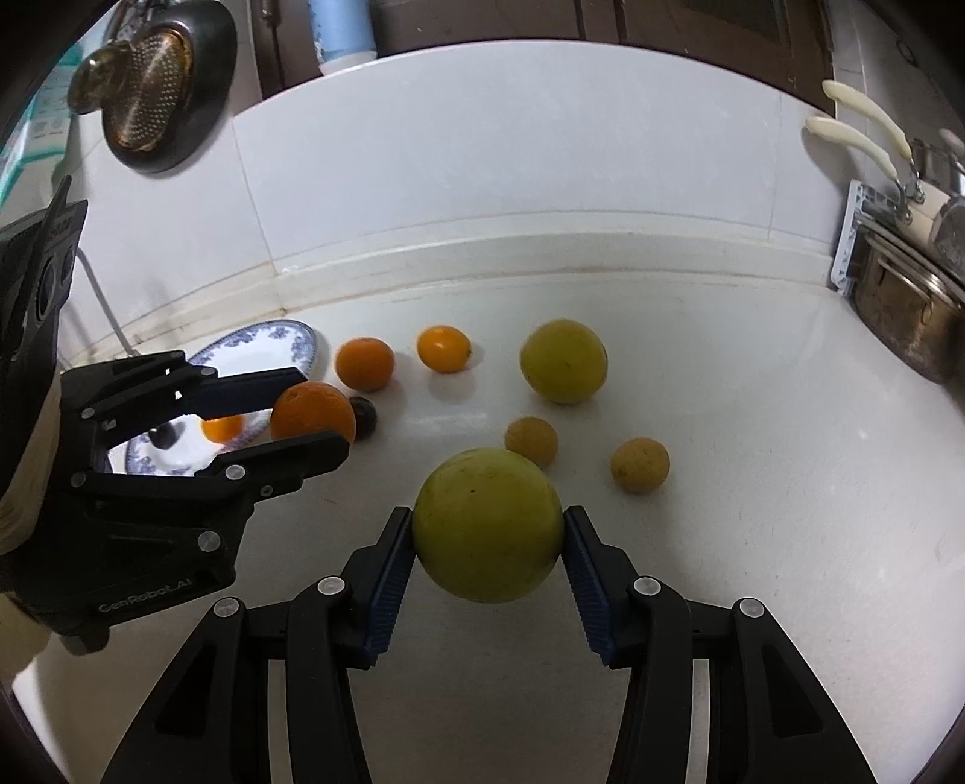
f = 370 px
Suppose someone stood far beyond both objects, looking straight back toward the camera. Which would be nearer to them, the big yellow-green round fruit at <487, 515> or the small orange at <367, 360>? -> The small orange.
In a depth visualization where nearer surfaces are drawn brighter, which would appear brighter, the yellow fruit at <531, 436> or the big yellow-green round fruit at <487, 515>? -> The big yellow-green round fruit.
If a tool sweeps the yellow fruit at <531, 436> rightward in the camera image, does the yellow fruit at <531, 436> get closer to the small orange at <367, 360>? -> No.
